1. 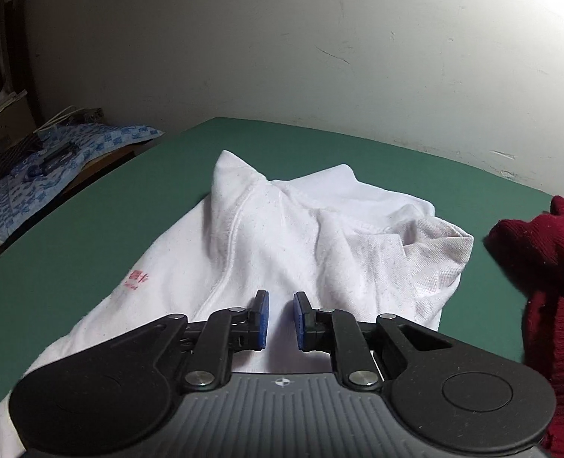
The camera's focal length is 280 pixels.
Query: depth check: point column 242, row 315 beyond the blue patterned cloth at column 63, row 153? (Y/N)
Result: N
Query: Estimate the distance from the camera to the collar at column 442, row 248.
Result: about 17.1 cm
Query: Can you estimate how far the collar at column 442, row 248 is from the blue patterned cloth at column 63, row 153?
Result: about 77.0 cm
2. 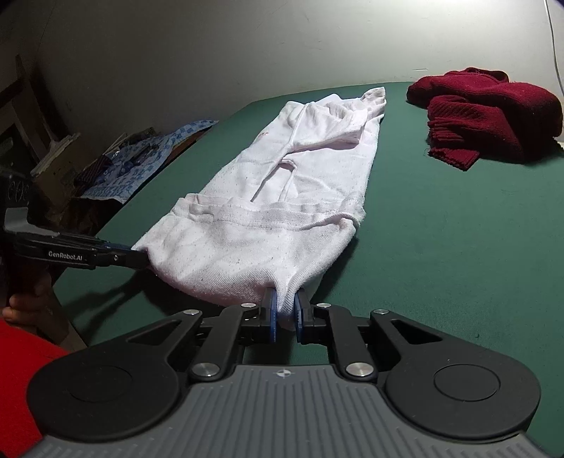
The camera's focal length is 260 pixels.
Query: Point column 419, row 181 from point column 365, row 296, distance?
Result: about 15.9 cm
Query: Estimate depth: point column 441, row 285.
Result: about 17.1 cm
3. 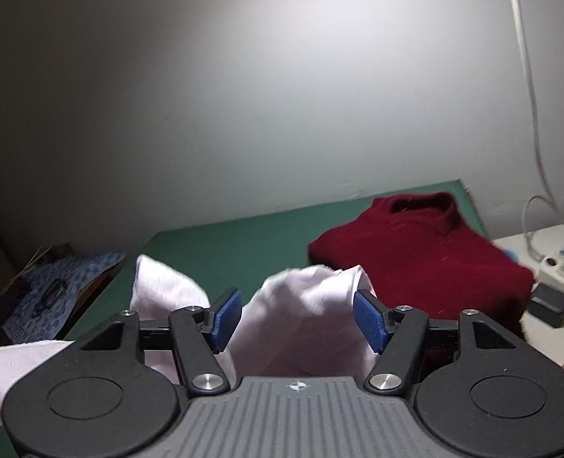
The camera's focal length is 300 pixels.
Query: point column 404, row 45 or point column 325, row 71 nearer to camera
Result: point column 404, row 45
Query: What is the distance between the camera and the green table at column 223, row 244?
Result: about 59.7 cm
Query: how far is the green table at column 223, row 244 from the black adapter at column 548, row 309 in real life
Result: about 58.4 cm
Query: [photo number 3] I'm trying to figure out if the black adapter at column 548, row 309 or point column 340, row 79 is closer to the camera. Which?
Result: the black adapter at column 548, row 309
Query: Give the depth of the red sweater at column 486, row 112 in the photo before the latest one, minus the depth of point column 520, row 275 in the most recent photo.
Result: 4.0 cm
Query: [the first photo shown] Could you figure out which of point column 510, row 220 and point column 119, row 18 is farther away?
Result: point column 119, row 18
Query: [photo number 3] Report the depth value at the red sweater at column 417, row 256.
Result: about 28.1 cm
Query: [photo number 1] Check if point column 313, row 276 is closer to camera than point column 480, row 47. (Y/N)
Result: Y
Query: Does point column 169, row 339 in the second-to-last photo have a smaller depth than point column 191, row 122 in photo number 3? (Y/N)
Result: Y
